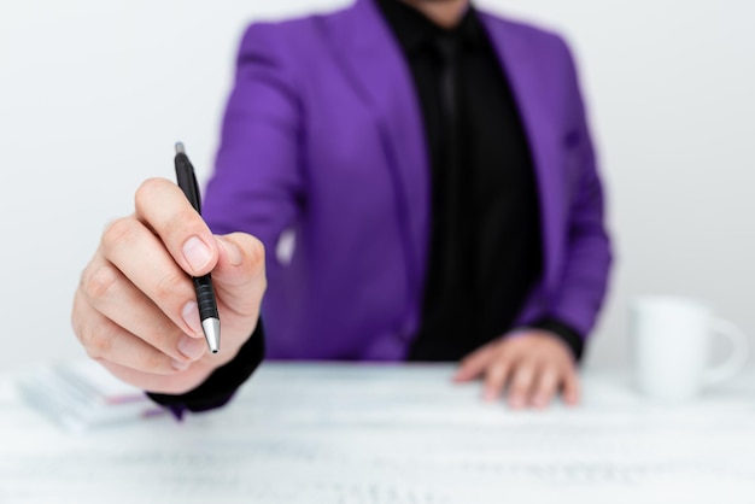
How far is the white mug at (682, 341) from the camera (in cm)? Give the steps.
Endpoints: (631, 347), (748, 347)
Physical size ≈ 14.7 cm
Apparent size = 748 − 631 = 117 px
Focal length ≈ 690 px
Depth = focal length × physical size / apparent size = 690 × 14.7 / 117 = 86.7 cm
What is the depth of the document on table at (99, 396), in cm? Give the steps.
Endpoints: (16, 378), (164, 413)
Physical size ≈ 17.0 cm
Apparent size = √((164 − 16)² + (413 − 378)²) = 152 px
Depth = focal length × physical size / apparent size = 690 × 17.0 / 152 = 77.2 cm
